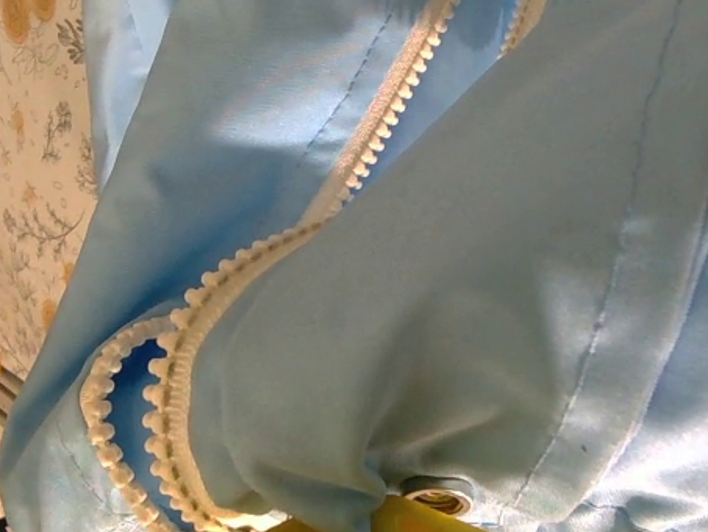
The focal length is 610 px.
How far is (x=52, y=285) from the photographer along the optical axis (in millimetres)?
415

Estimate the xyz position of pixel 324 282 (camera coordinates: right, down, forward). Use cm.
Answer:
(-0.4, 0.2, 8.9)

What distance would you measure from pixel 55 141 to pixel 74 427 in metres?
0.314

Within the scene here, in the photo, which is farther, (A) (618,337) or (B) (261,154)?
(B) (261,154)

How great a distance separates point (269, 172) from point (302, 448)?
0.074 m

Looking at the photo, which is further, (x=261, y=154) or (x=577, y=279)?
(x=261, y=154)

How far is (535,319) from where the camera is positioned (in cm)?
8.7

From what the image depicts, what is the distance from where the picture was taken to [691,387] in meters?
0.096

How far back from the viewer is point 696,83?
0.092 metres

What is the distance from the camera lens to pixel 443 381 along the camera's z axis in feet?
0.285

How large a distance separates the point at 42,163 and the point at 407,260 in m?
0.367

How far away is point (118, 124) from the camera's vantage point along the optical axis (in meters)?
0.239

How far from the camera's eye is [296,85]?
0.140 meters

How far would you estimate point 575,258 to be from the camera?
88 millimetres

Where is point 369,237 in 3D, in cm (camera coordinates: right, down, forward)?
(0.2, -0.4, 9.1)

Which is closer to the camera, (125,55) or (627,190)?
(627,190)

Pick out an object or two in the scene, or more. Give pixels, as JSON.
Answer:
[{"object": "metal snap", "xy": [436, 496]}]
